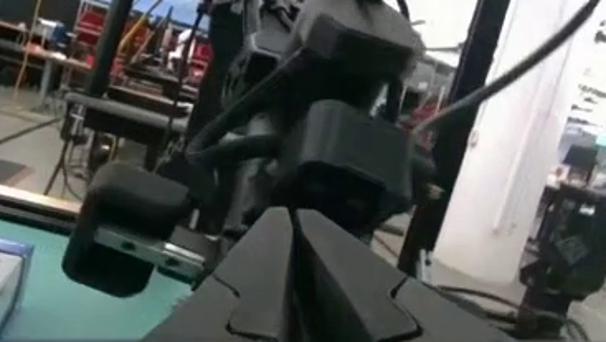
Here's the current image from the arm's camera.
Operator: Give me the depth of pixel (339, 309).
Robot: 7.7 centimeters
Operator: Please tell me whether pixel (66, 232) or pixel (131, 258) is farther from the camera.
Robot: Pixel (66, 232)
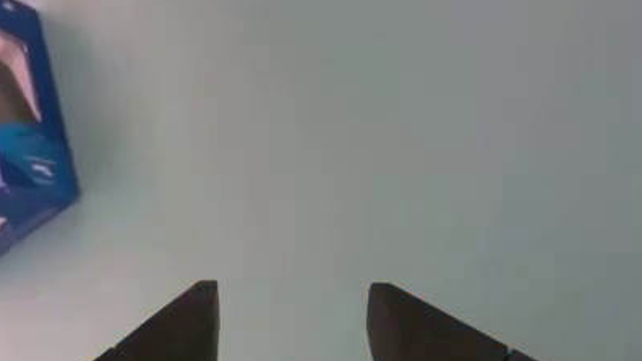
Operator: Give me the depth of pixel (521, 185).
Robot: 29.5 centimeters
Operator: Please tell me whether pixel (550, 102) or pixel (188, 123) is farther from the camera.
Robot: Pixel (188, 123)
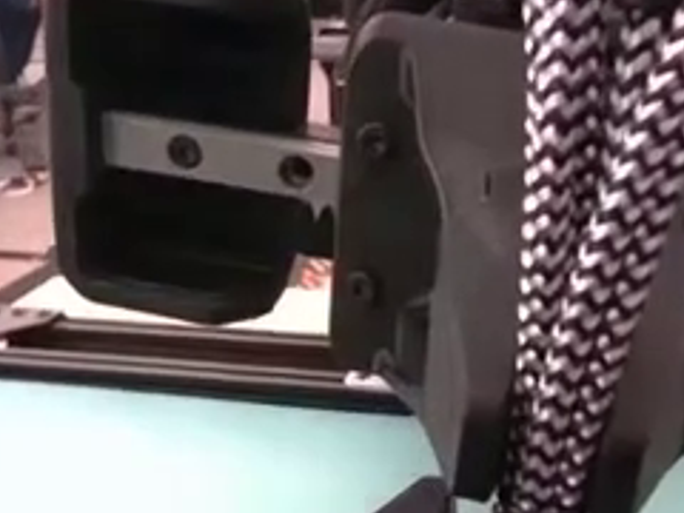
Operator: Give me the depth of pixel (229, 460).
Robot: 56.9 centimeters
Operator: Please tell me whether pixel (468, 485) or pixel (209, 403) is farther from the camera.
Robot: Pixel (209, 403)
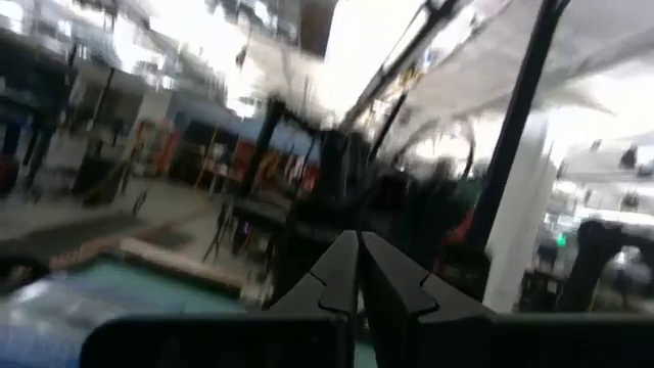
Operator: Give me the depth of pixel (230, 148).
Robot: 433.7 centimeters
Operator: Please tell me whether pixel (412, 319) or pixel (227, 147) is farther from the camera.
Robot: Pixel (227, 147)
